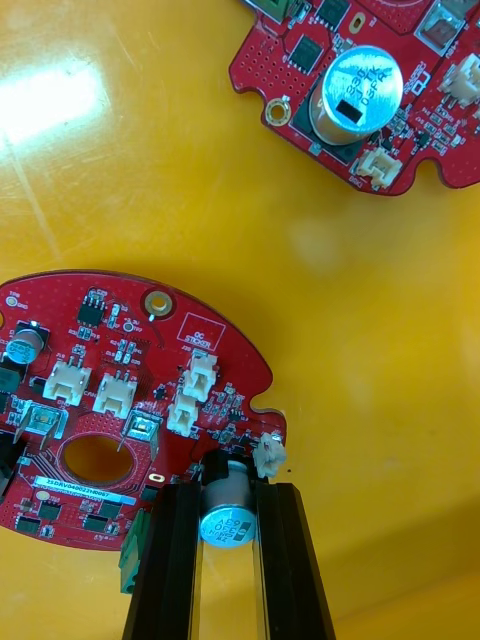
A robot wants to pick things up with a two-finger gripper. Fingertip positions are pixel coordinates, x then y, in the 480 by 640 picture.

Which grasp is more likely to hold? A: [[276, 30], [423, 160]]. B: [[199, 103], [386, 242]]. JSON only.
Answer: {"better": "A", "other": "slips"}

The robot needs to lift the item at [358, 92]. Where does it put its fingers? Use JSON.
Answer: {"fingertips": [[285, 39], [396, 174]]}

